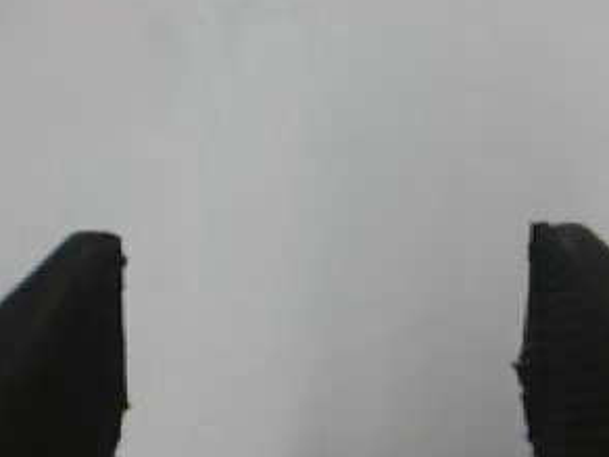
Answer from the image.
larger camera distance point x=17, y=190 or point x=572, y=451: Point x=17, y=190
larger camera distance point x=574, y=453 or point x=293, y=393: Point x=293, y=393
larger camera distance point x=551, y=30 or point x=587, y=316: Point x=551, y=30
point x=551, y=30 ↔ point x=293, y=393 distance: 0.192 m
lens-to-point x=363, y=207 distance: 0.394 m
point x=17, y=190 to point x=587, y=316 straight line: 0.333 m
